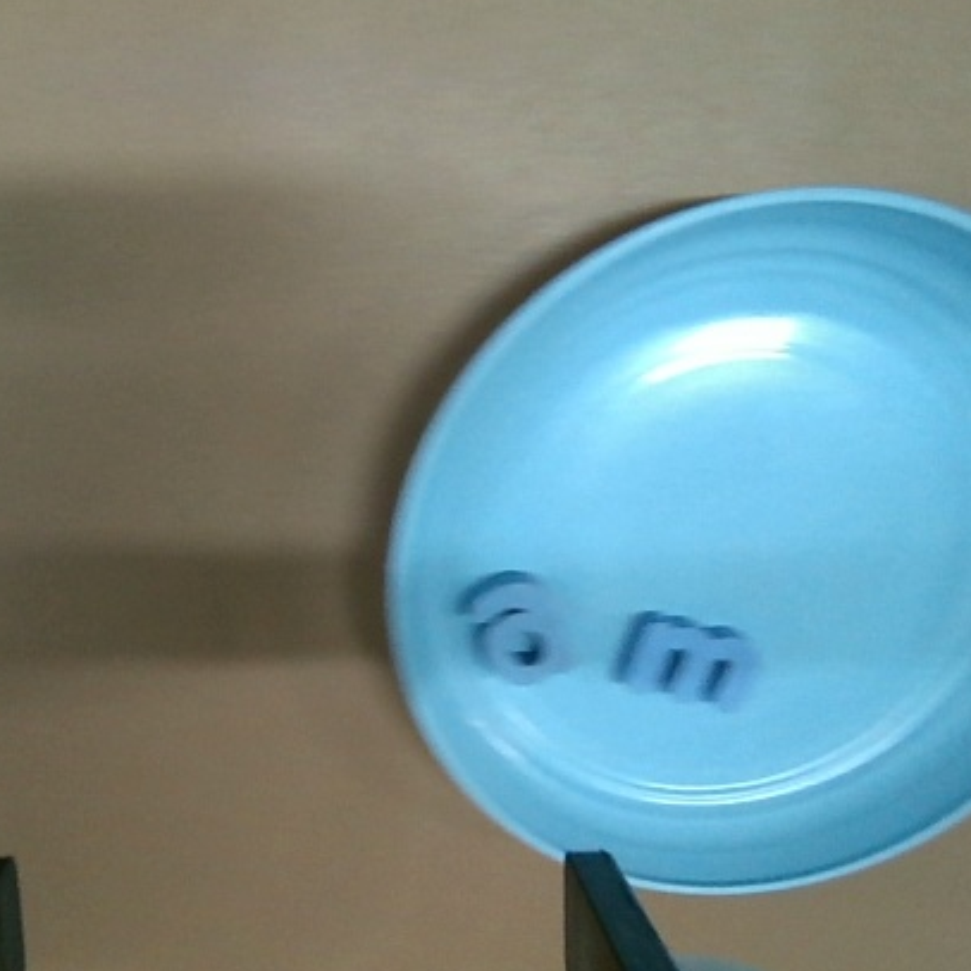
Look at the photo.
the blue plate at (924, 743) distance along gripper axis: 10.5 cm
the blue plate side relative to gripper (left/right): Right
